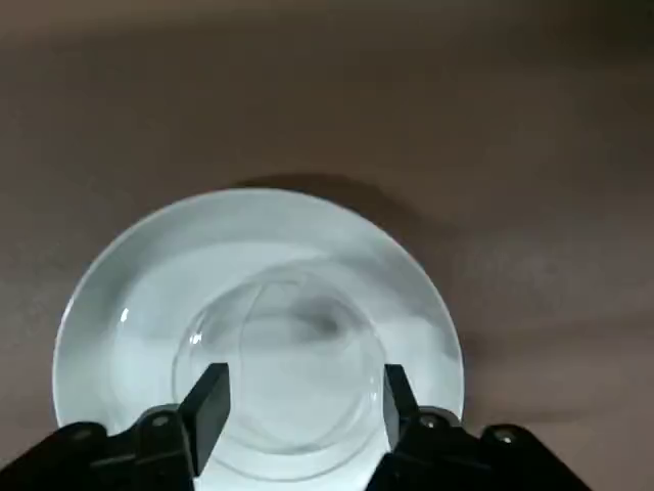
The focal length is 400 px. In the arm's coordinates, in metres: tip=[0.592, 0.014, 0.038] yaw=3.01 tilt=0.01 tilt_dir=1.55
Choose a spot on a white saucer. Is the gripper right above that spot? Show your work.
White saucer: pixel (112, 306)
Where the gripper would land: (312, 346)
Gap right in the image ≈ -0.093 m
Gap up in the image ≈ 0.022 m
Image right, in the arm's axes = (cos(yaw), sin(yaw)) = (cos(3.01), sin(3.01)) = (-0.991, 0.131)
Image up, in the arm's axes = (-sin(yaw), cos(yaw)) = (-0.131, -0.991)
Move = gap right × image right + gap up × image up = -0.093 × (-0.991, 0.131) + 0.022 × (-0.131, -0.991) = (0.089, -0.034) m
Goal = tip + move = (0.592, 0.014) + (0.089, -0.034) = (0.681, -0.020) m
Length of the move = √(0.089² + (-0.034)²) = 0.095 m
Lined up (within 0.02 m)? 0.095 ≥ 0.02, so no
